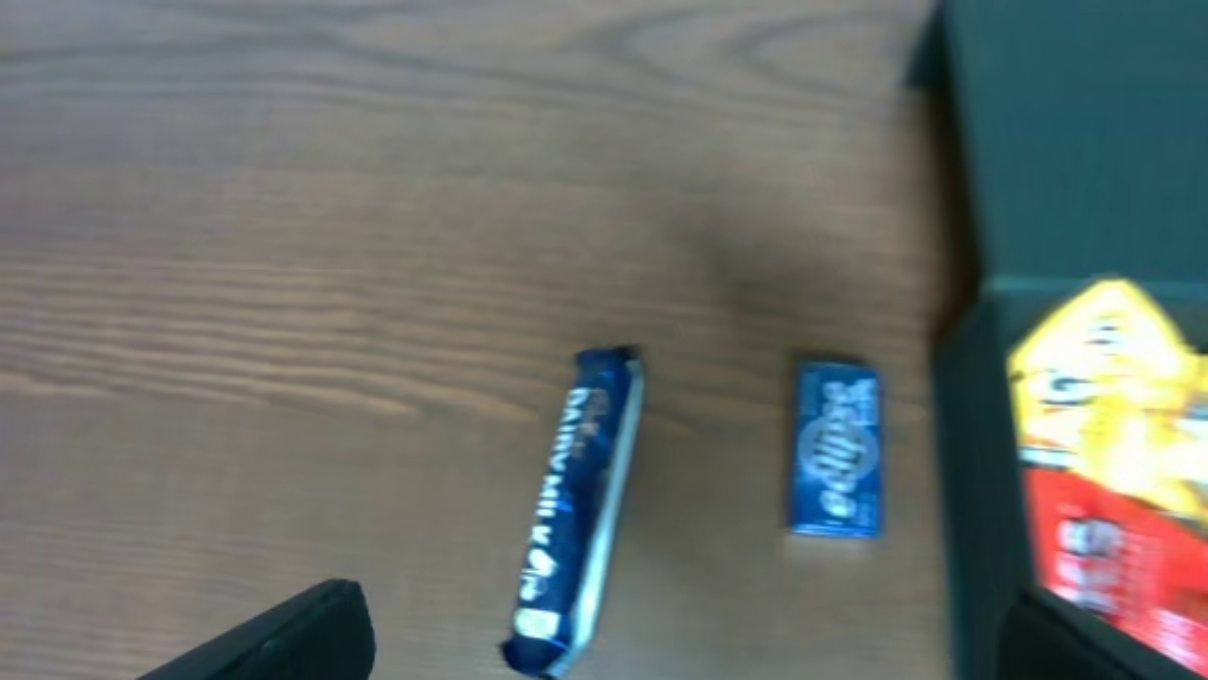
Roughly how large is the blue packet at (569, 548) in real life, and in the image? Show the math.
Actual size ≈ 14.5 cm
Opposite edges: (538, 675), (620, 349)
Size in the image = √((620 − 538)² + (675 − 349)²) = 336 px
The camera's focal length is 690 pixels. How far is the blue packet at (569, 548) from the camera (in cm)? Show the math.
Distance from the camera = focal length × actual size ÷ size in the image = 690 × 14.5 ÷ 336 = 29.8 cm
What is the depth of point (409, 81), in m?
0.416
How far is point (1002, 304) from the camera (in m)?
0.274
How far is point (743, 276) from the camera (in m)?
0.365
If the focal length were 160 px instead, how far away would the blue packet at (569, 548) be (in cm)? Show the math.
Distance from the camera = focal length × actual size ÷ size in the image = 160 × 14.5 ÷ 336 = 6.9 cm
